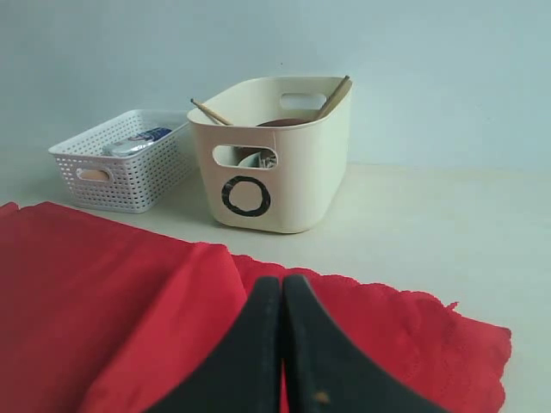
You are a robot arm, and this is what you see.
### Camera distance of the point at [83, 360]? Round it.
0.32m

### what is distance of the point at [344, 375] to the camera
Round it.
0.07m

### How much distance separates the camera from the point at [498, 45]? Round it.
0.53m

